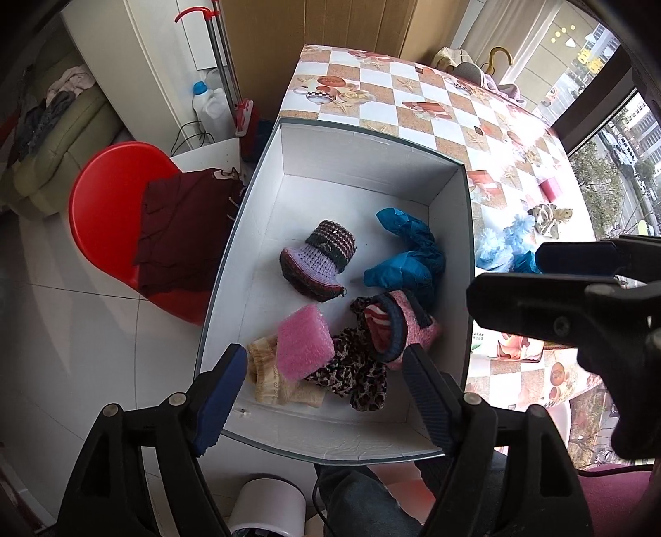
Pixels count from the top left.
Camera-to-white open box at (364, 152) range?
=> 25.0 centimetres
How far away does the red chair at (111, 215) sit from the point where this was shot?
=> 40.3 centimetres
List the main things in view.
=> There is an open box holding a knitted bootie, a pink sponge, a blue plastic bag, a leopard-print cloth item and other fabric pieces, with a red chair, a table with a checked tablecloth, an armchair, a white bin and a window around it.
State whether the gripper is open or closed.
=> It is open.
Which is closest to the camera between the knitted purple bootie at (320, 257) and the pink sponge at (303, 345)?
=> the pink sponge
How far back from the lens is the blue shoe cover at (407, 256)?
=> 23.9 centimetres
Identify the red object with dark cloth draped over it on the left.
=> It is a red plastic chair.
